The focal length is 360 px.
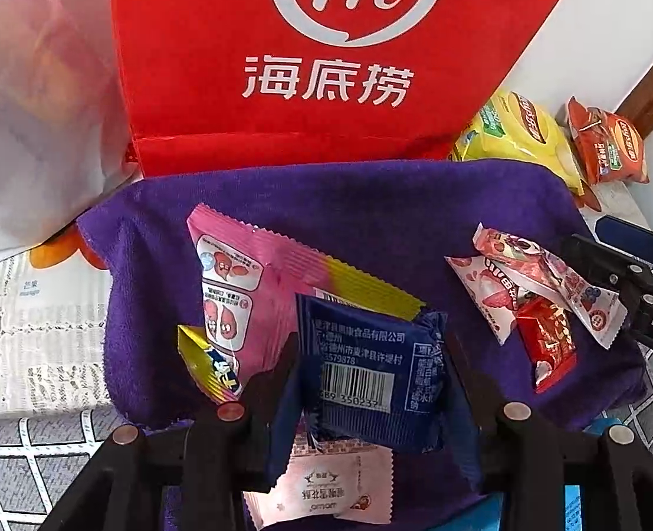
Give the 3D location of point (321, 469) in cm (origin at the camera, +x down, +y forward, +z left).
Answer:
(9.2, 14.6, 0.5)

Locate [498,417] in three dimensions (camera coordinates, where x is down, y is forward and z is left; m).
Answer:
(0.034, 0.068, -0.036)

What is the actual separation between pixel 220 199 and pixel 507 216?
220 mm

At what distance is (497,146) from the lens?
0.27 metres

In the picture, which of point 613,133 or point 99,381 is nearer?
point 99,381

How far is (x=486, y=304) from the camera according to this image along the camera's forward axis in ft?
0.71

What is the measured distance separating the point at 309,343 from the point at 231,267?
49mm

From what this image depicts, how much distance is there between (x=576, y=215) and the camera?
25.9 centimetres

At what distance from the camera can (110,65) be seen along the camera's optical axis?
6.97 inches

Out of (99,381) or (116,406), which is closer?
(116,406)

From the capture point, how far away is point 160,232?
18.5 centimetres

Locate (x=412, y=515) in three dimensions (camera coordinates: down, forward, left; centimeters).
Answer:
(11.8, 13.7, -3.6)

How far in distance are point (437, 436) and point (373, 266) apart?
13.9 cm

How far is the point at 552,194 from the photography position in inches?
10.51

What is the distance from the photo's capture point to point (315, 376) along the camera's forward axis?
10.3 cm

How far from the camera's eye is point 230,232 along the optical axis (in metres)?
0.14

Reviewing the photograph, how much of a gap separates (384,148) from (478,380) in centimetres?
18.3

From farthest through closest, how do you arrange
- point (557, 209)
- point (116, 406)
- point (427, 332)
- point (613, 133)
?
1. point (613, 133)
2. point (557, 209)
3. point (116, 406)
4. point (427, 332)

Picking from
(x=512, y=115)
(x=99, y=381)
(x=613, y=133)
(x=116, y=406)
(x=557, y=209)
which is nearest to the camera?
(x=116, y=406)

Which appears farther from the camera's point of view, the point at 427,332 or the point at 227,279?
the point at 227,279

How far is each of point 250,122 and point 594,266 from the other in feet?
0.67

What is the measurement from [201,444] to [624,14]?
556 mm

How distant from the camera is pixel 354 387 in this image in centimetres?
10.0
